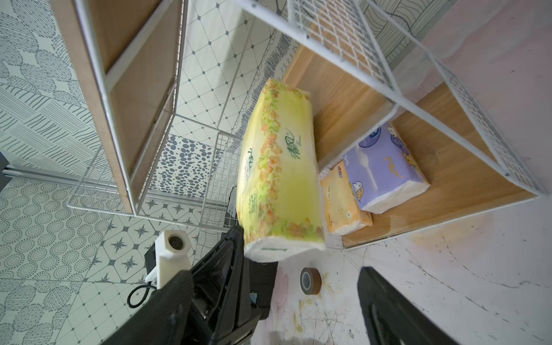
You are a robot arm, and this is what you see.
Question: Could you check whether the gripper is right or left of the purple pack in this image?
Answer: left

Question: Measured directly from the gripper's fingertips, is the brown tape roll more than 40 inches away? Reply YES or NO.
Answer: NO

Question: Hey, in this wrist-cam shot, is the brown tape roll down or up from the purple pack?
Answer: down

